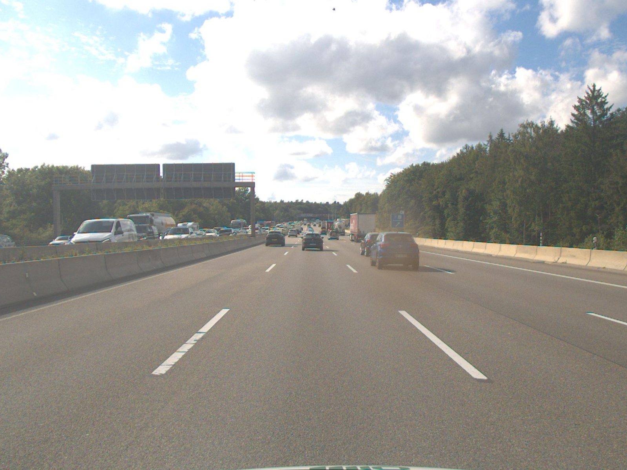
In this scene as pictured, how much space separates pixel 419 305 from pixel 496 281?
7864 millimetres

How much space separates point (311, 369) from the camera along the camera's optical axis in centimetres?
718

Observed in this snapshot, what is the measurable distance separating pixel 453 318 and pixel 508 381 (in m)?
4.87

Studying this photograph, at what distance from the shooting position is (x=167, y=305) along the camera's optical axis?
521 inches

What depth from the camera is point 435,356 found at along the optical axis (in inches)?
313

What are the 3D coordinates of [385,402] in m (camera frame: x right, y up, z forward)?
(0.66, -1.46, 5.78)

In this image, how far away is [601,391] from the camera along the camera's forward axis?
6239 millimetres

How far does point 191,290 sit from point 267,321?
239 inches

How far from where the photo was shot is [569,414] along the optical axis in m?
5.37

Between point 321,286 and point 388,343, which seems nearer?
point 388,343

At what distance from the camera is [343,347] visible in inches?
337

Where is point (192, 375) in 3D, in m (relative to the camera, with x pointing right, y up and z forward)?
(-1.30, -1.43, 6.82)

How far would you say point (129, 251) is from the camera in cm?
2209

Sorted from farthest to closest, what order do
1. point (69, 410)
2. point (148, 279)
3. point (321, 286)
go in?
point (148, 279)
point (321, 286)
point (69, 410)

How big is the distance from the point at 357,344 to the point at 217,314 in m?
3.80

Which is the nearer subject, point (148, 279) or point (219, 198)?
point (148, 279)

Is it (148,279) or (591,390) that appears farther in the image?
(148,279)

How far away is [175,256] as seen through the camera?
28.8 m

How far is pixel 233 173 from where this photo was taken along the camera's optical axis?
3135 inches

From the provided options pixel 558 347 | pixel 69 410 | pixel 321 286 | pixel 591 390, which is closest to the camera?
pixel 69 410

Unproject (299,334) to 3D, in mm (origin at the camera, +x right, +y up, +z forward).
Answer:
(-204, -1425, 9553)

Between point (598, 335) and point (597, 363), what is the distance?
2.43 meters

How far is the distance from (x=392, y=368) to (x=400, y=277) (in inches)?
571
